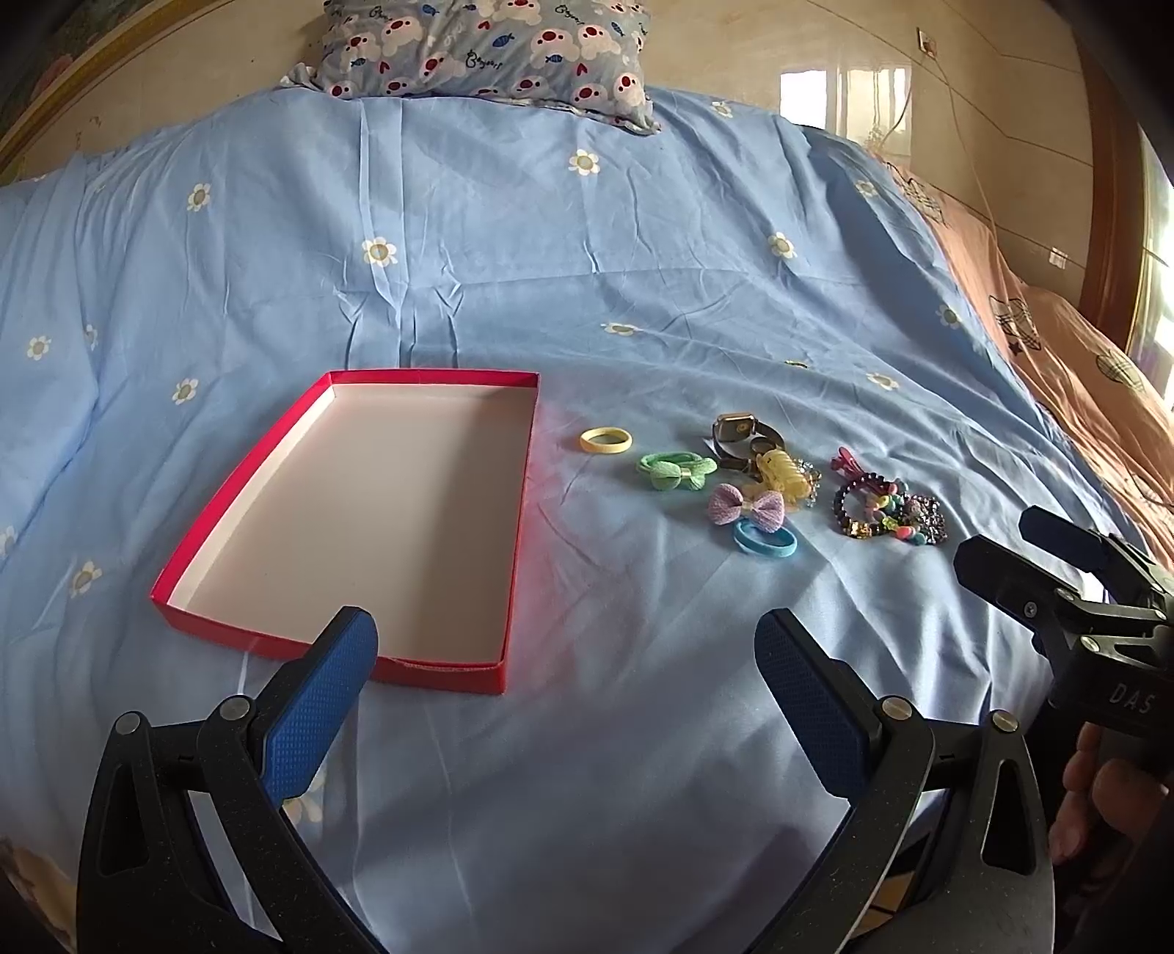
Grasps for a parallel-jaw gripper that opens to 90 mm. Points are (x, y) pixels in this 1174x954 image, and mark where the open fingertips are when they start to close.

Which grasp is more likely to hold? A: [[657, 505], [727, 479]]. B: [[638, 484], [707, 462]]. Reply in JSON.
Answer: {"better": "B", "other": "slips"}

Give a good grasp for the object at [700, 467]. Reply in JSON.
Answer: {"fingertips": [[672, 502], [686, 446]]}

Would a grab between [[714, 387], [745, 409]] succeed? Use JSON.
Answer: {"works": false, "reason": "misses"}

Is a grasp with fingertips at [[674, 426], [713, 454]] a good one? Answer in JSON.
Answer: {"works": false, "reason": "misses"}

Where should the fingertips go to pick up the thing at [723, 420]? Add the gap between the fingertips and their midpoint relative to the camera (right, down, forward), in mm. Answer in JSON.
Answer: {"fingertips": [[715, 414], [752, 440]], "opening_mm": 47, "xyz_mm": [136, -46, 351]}

